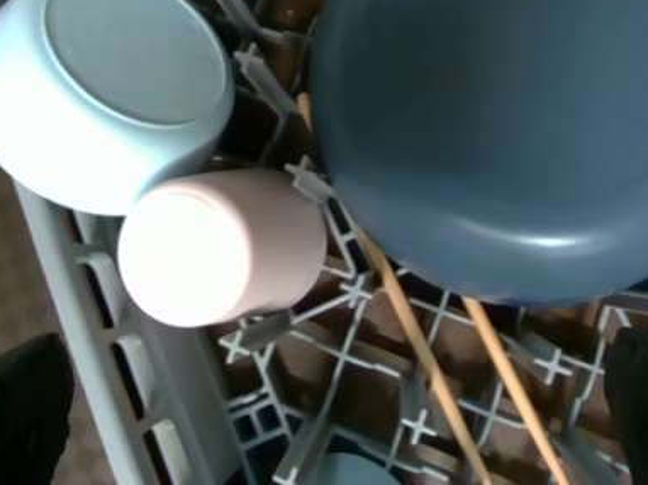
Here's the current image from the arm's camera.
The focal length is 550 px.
Query: From this vantage point, how far off is the blue plate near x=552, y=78?
Result: 199 mm.
Query: Up or down, going by the wrist camera, to point the end effector at the blue plate?
Result: Up.
Query: Left/right offset of the blue plate with respect to the end effector?
Result: Right 81 mm.
